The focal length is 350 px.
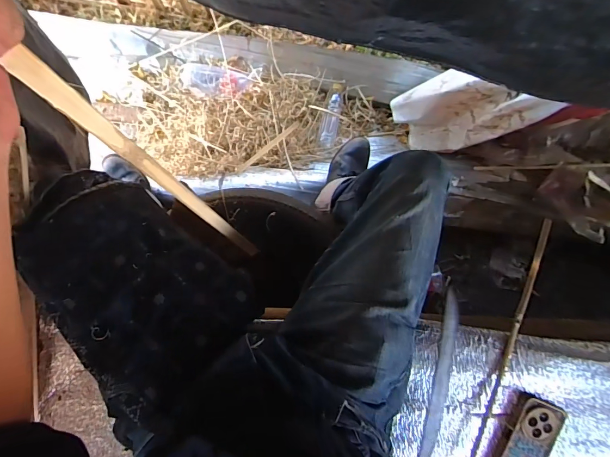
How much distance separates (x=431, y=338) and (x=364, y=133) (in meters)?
0.75

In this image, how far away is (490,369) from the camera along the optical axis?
2.107 feet

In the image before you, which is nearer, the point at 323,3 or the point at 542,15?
the point at 542,15

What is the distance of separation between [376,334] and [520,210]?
0.87 m

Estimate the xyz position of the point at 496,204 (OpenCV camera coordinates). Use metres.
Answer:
(0.562, -0.069, 1.112)

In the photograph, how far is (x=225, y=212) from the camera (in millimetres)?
773

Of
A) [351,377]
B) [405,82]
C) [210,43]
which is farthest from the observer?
[405,82]

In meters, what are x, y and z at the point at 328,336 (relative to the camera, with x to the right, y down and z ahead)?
(0.030, 0.146, 0.477)

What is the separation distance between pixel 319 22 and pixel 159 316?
1.830 ft

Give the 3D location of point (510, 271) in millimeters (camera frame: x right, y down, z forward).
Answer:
(645, 139, 1192)

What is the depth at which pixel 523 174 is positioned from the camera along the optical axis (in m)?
1.18

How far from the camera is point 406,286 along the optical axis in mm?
514

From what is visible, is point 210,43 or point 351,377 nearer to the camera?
point 351,377

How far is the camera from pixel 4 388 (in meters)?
0.24

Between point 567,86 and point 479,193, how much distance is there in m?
0.45

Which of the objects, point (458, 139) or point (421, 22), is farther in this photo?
point (458, 139)

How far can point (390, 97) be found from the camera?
1.17m

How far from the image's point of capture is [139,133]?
1048mm

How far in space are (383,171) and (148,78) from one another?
2.763ft

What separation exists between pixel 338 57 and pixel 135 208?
32.36 inches

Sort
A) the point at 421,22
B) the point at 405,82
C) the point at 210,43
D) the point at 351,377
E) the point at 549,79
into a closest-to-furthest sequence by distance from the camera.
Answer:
the point at 351,377 → the point at 421,22 → the point at 549,79 → the point at 210,43 → the point at 405,82

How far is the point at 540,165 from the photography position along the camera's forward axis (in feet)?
3.72

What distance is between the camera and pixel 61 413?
54.0 centimetres
